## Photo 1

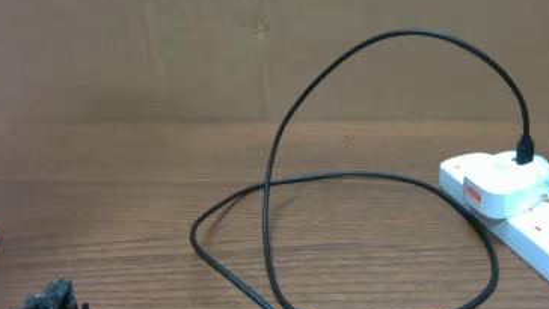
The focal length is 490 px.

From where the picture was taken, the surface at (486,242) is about 0.38 m away.
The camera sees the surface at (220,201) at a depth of 0.48 m.
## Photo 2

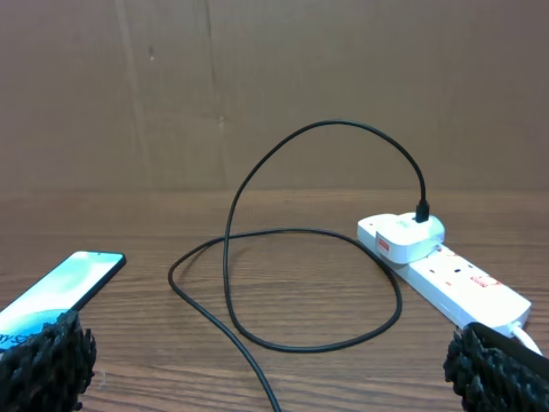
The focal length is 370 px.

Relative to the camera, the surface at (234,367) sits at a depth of 0.31 m.
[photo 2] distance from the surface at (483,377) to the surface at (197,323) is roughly 0.31 m
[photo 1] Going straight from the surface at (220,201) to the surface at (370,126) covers 0.23 m.
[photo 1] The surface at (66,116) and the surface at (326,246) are 0.49 m apart.
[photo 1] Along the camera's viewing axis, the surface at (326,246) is 0.40 m out.
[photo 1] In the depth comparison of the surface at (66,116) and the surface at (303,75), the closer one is the surface at (303,75).
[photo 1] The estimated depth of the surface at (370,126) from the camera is 0.60 m.
